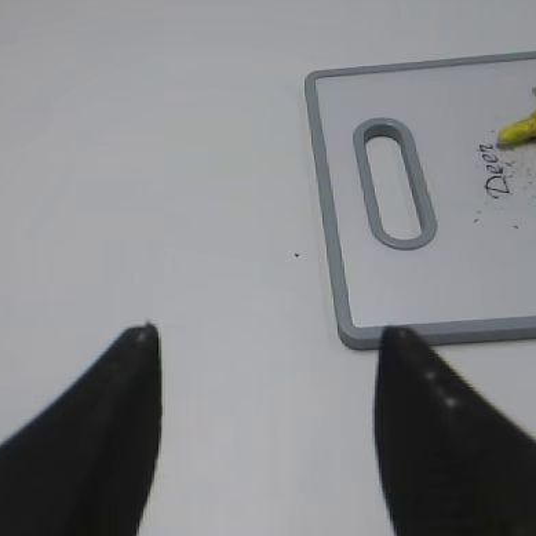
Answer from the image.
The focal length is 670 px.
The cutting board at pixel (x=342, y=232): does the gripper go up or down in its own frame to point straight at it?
down

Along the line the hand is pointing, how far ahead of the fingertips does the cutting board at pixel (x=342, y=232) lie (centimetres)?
28.1 cm

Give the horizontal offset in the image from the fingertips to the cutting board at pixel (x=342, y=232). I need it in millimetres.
49 mm to the right

